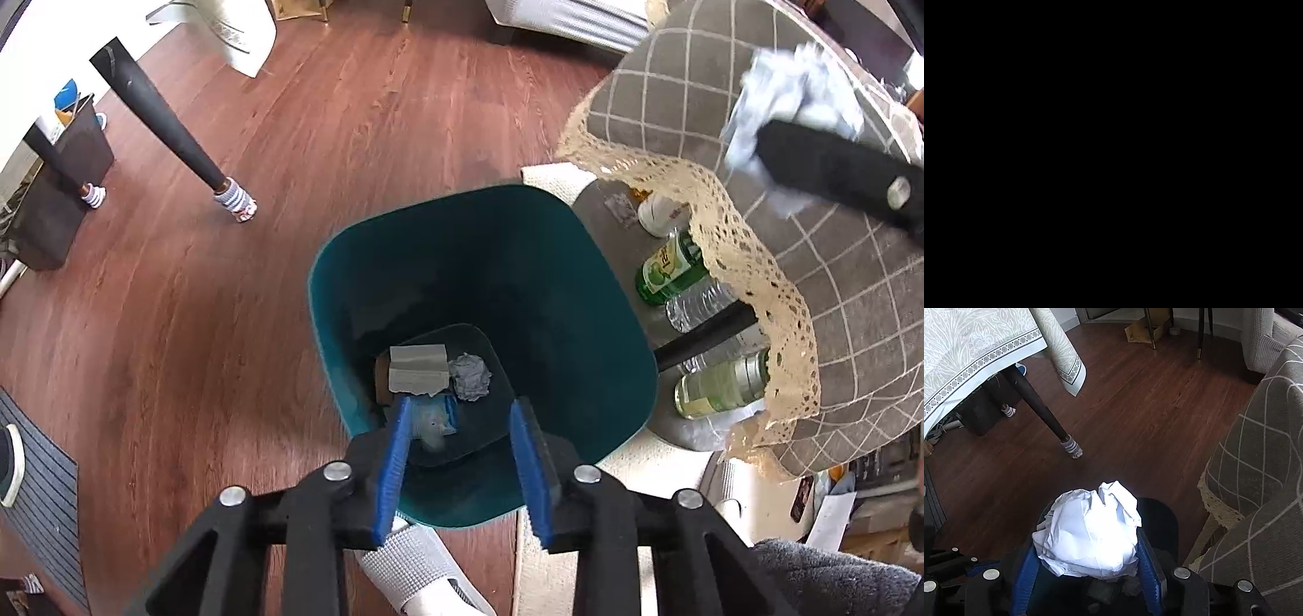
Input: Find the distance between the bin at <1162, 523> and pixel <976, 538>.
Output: I'd say 26.3 inches.
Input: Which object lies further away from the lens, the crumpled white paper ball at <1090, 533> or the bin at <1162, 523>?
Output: That's the bin.
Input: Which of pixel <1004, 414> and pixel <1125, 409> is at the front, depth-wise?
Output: That would be pixel <1125, 409>.
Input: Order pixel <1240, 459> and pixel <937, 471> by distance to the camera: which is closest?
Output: The closer one is pixel <1240, 459>.
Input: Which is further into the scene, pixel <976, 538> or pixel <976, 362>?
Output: My answer is pixel <976, 538>.
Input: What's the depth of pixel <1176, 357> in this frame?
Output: Close to 45.4 inches.
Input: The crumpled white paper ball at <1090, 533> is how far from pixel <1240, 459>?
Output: About 6.5 inches apart.
